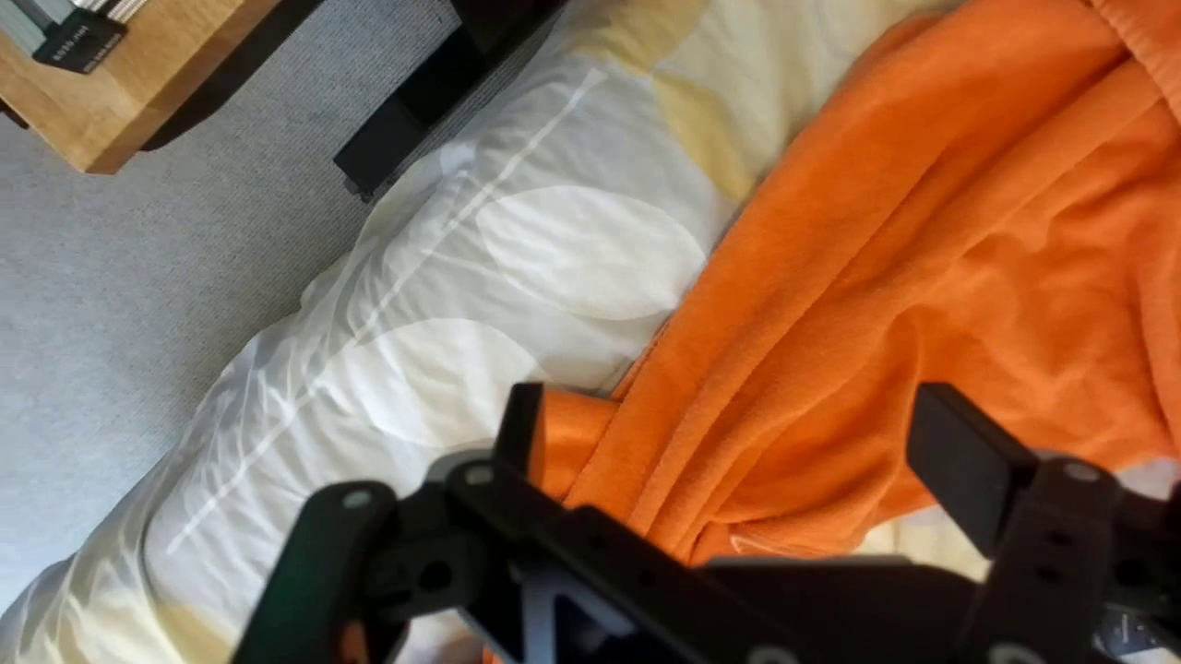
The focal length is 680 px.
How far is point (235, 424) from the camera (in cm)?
50.3
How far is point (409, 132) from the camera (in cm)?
99.3
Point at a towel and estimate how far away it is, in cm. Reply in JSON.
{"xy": [948, 250], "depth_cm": 41.7}
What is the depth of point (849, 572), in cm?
9.4
